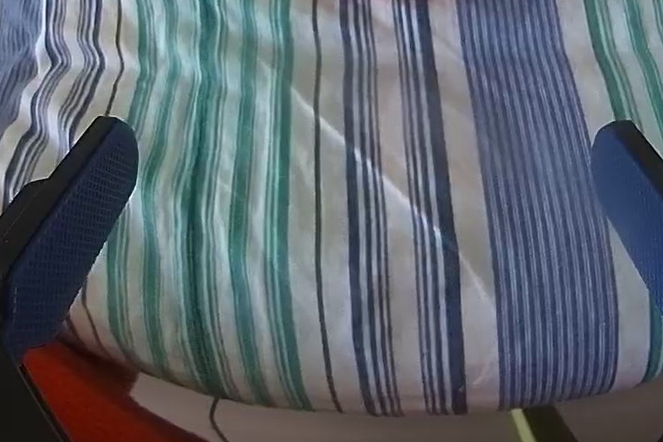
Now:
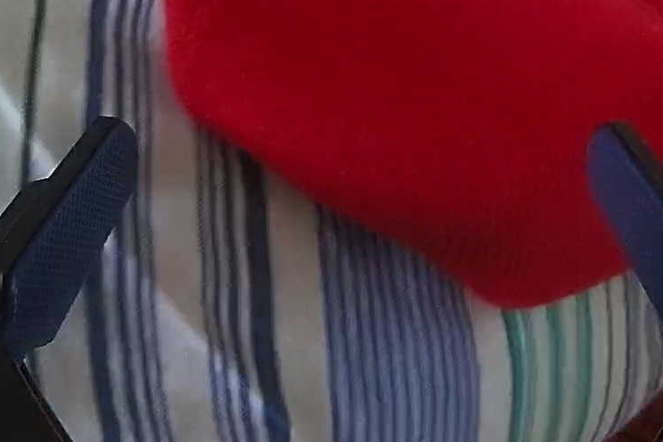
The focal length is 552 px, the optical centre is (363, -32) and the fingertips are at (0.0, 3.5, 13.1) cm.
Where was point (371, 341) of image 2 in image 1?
[516, 198]
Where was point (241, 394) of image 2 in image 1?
[429, 230]
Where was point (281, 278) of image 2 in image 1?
[453, 162]
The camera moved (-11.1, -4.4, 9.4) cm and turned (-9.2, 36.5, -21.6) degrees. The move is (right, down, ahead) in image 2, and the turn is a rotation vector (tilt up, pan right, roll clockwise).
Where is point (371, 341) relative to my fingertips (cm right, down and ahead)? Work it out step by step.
In image 1: (516, 198)
Lens distortion: noticeable, but triangulation still works here
Corrected for the turn = (516, 198) rotated by (9.2, -36.5, 21.6) degrees = (76, 84)
Disparity in x = 76 - 371 = -295 px
Pixels from centre = 76 - 363 = -287 px
Depth = (focal length × move right - pixels from centre × move ahead) / disparity = (552 × (-11.1) - (-287) × 9.4) / (-295) = (-6127.2 - (-2697.8)) / (-295) = -3429.4 / (-295) = 11.6 cm
Right of the camera ≈ 0.2 cm
Down from the camera ≈ 9.4 cm
From the fingertips = (right, down, depth) - fingertips = (0.2, 9.4, 11.6) - (0.0, 3.5, 13.1) = (0.2, 5.9, -1.5) cm
Between the fingers? no
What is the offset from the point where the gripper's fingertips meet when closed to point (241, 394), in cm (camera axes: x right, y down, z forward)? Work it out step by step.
In image 1: (429, 230)
Lens distortion: too large to triangulate
Depth by eye ≈ 9.9 cm
Right of the camera ≈ -2.9 cm
Down from the camera ≈ 10.1 cm
From the fingertips = (right, down, depth) - fingertips = (-2.9, 10.1, 9.9) - (0.0, 3.5, 13.1) = (-2.9, 6.6, -3.2) cm
Between the fingers? no
